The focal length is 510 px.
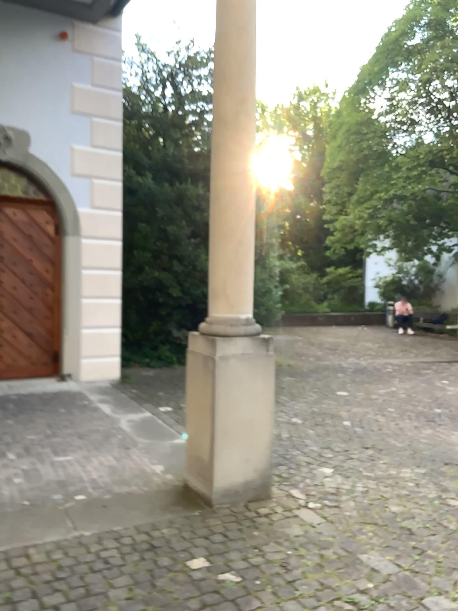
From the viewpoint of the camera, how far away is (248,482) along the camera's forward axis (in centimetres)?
311

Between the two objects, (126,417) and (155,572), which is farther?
(126,417)

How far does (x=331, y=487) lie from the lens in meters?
3.39

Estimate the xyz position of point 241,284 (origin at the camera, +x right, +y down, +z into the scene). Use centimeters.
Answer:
(8, -9, 307)

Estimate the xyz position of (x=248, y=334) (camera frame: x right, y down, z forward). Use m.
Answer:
(0.12, 0.21, 3.05)

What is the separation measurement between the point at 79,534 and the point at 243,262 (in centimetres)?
170

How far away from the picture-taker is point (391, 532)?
2.80 m

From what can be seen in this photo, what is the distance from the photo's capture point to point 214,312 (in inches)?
122

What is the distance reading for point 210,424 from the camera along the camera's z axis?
298 centimetres

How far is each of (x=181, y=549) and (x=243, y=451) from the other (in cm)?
74

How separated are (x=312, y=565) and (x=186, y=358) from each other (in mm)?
1329

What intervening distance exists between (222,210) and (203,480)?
1596 millimetres

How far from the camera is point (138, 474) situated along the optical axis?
3.33 meters

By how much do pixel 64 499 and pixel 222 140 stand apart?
2256mm

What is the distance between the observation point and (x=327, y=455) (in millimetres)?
4027

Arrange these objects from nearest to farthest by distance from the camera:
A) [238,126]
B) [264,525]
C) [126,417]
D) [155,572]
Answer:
[155,572]
[264,525]
[238,126]
[126,417]

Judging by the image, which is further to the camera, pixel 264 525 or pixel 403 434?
pixel 403 434

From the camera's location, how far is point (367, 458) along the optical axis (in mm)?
4047

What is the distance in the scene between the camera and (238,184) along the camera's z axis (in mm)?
3020

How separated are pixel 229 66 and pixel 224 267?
1.18m

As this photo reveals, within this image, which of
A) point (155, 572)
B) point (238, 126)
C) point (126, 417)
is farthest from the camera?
point (126, 417)

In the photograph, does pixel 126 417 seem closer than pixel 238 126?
No

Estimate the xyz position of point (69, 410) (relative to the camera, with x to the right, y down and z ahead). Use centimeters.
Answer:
(-144, 102, 468)
